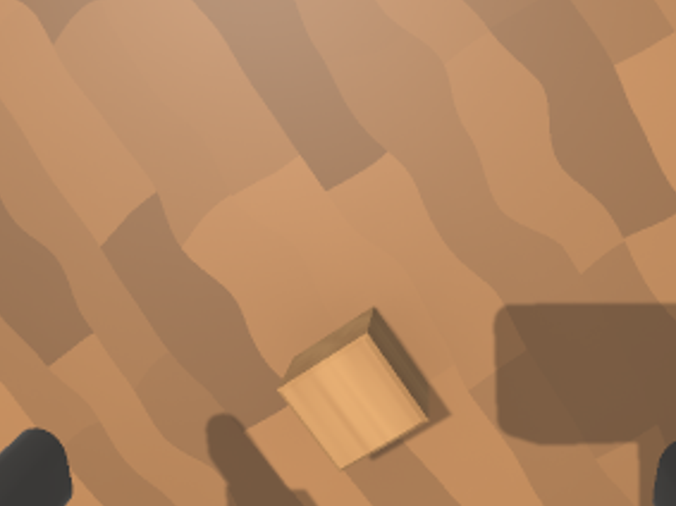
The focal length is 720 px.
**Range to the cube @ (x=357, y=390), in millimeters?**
154 mm

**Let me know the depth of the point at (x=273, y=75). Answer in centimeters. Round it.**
17 cm

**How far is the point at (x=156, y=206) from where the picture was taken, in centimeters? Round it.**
18 cm

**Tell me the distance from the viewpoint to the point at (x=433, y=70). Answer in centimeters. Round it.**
16 cm

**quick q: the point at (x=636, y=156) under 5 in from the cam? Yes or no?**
no

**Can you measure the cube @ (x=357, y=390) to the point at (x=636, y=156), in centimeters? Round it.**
9 cm

